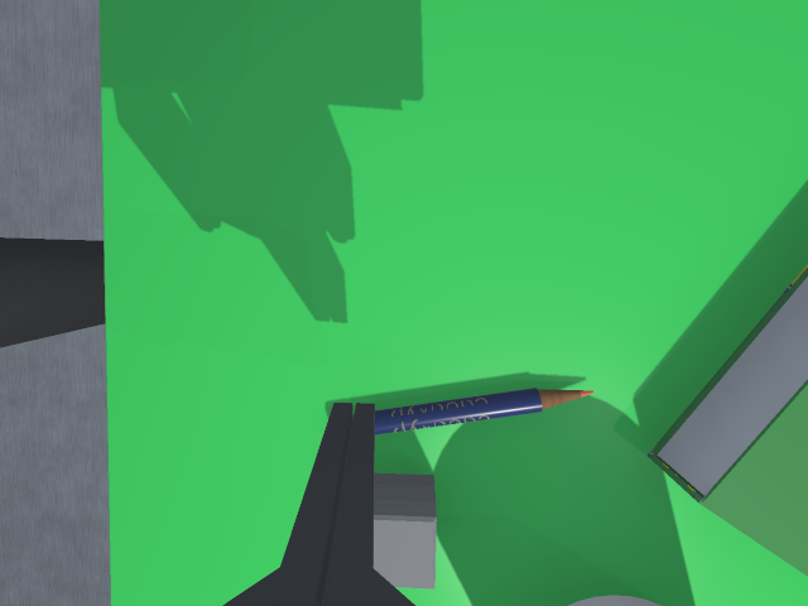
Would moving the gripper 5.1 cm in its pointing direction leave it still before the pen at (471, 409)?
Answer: Nope
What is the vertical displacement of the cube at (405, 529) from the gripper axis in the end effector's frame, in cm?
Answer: Down: 4.1 cm
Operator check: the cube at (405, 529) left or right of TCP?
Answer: Right
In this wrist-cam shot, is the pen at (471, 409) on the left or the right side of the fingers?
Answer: Right
